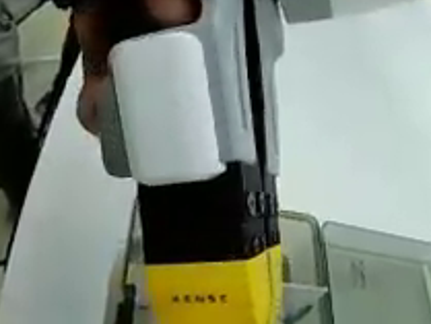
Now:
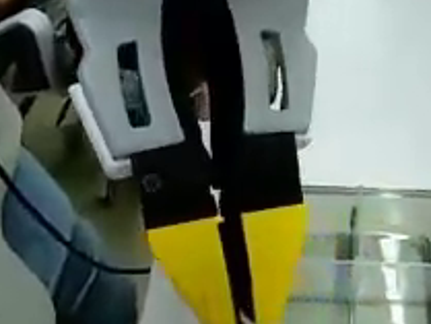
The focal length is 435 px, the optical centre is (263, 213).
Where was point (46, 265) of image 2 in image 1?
out of view
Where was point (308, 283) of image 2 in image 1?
hidden
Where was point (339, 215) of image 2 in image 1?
hidden
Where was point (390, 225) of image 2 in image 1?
hidden
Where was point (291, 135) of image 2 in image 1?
moved
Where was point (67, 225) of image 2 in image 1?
out of view
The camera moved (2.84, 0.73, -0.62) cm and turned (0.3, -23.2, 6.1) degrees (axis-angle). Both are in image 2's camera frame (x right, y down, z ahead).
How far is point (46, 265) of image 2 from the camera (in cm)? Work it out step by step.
In image 1: out of view, so can't triangulate
Estimated depth ≈ 31.9 cm
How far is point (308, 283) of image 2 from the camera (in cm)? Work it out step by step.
In image 1: hidden, so can't triangulate
Estimated depth ≈ 27.8 cm
